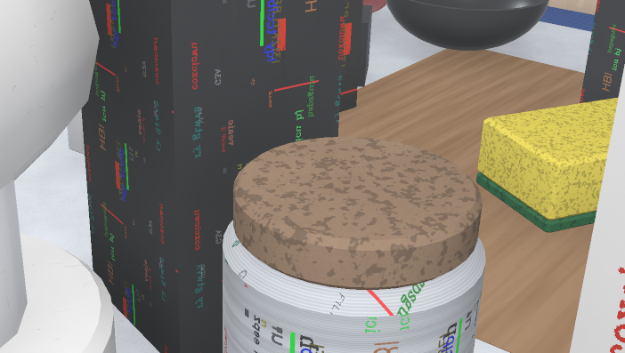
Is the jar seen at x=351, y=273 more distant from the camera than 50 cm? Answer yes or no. No
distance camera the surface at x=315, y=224 I'd estimate 25 cm.
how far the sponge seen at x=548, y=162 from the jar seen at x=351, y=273 Close to 22 cm.
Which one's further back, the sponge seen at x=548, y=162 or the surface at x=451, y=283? That would be the sponge seen at x=548, y=162.
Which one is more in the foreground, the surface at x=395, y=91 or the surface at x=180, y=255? I'd say the surface at x=180, y=255.
